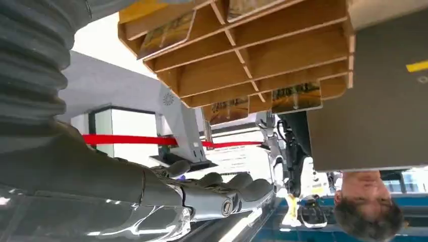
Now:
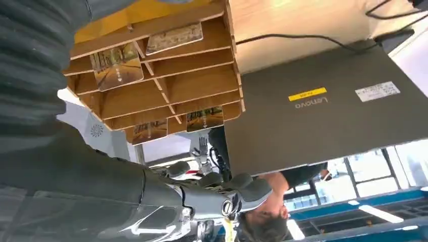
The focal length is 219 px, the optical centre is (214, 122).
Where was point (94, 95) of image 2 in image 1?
[171, 71]
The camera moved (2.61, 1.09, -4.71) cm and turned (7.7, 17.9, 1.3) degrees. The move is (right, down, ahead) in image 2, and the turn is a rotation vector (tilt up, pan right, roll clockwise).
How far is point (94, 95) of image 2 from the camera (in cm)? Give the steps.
Match in image 1: (171, 71)
Lens distortion: small
With the camera's turn undone = (171, 71) rotated by (-7.7, -17.9, -1.3) degrees = (94, 99)
Parallax in y = 99 - 95 = 4 px, too small to triangulate
Estimated depth ≈ 30.2 cm
